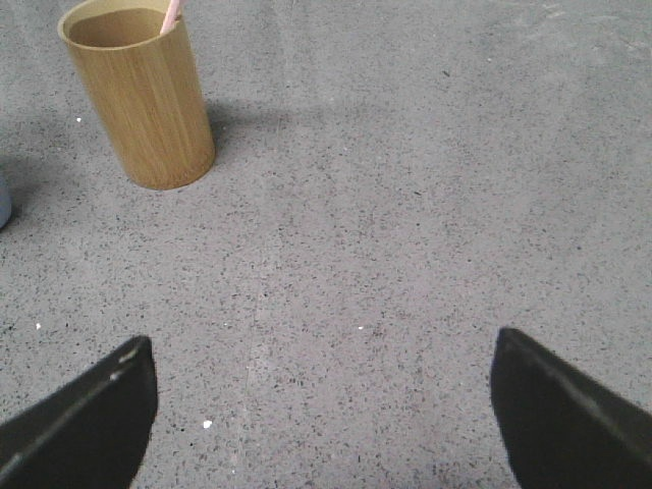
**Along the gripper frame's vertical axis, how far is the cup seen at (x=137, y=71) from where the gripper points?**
In the tool frame, the vertical correction needed to align with the cup seen at (x=137, y=71) is 53mm up.

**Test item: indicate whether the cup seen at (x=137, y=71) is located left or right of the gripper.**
The side of the gripper that the cup seen at (x=137, y=71) is on is the left.

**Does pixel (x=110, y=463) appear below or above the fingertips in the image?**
In the image, pixel (x=110, y=463) is below the fingertips.

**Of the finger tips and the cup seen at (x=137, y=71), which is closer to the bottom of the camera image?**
The finger tips are closer to the bottom edge than the cup seen at (x=137, y=71).

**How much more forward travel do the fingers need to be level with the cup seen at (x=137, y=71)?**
Counting only the direction the gripper points, the cup seen at (x=137, y=71) is ahead of the jaw tips by 247mm.

